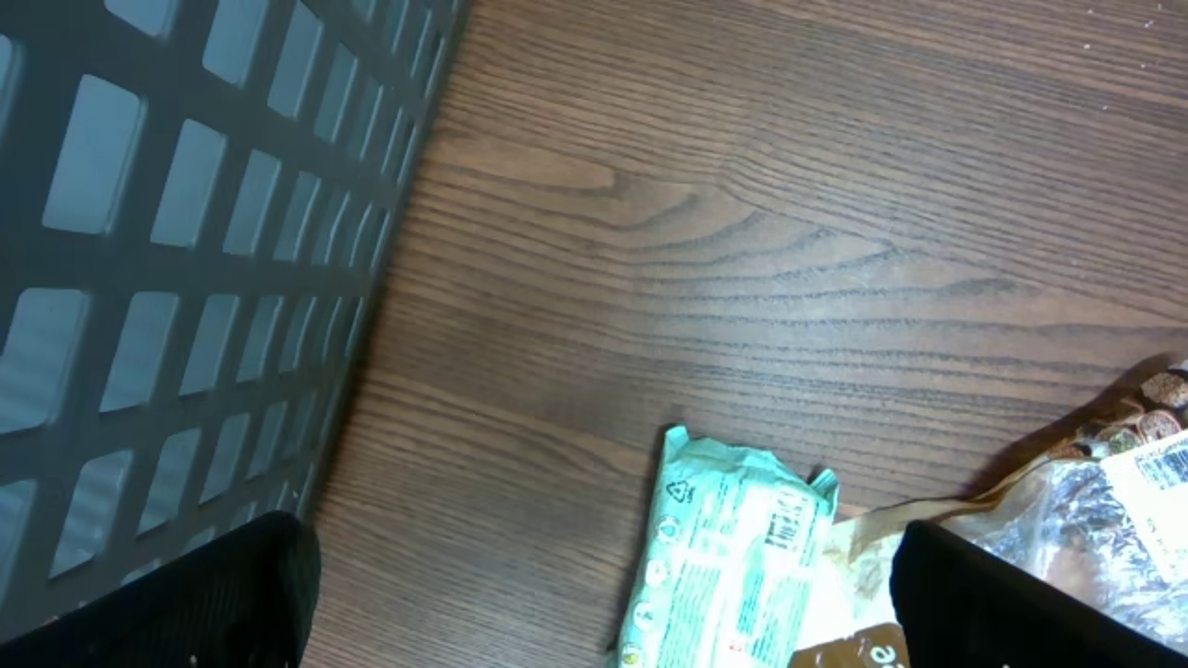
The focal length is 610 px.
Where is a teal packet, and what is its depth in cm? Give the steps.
Position in the image: (739, 520)
Edges: (646, 546), (808, 588)
Size in the image = √((808 - 646)² + (588 - 546)²) = 167 px
Actual size ≈ 7.0 cm
Distance = focal length × actual size / size in the image = 610 × 7.0 / 167 = 25.6 cm
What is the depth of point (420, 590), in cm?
29.2
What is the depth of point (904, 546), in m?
0.09
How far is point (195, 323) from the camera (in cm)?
16.0
